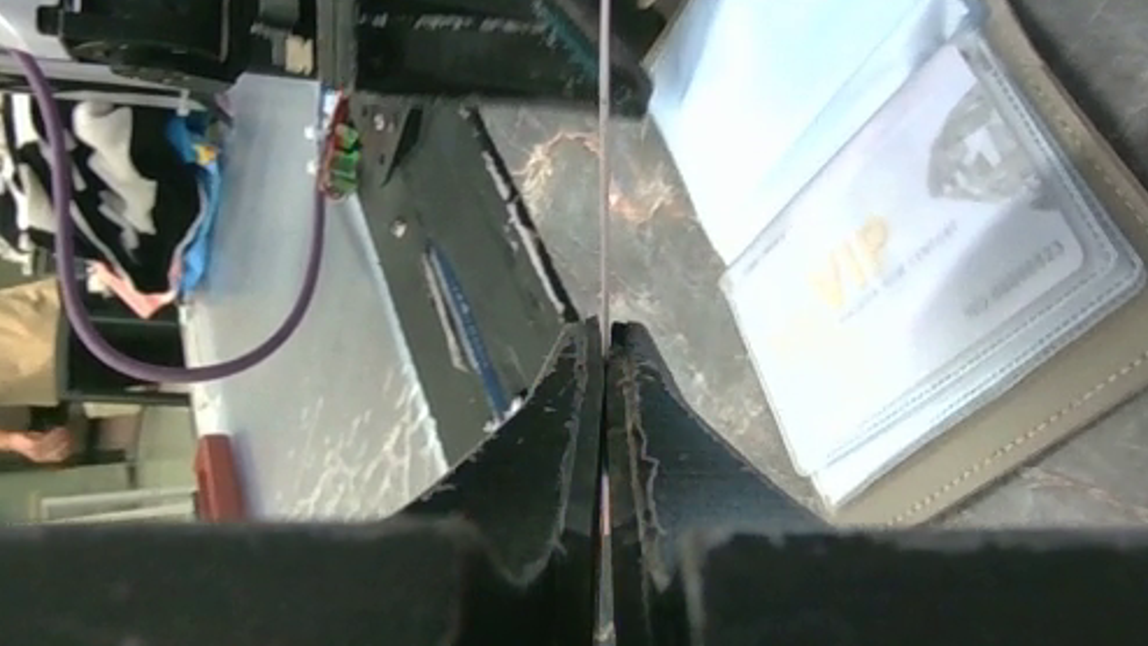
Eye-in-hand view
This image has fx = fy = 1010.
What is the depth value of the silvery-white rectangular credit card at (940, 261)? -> 205 mm
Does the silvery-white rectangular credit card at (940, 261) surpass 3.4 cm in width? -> yep
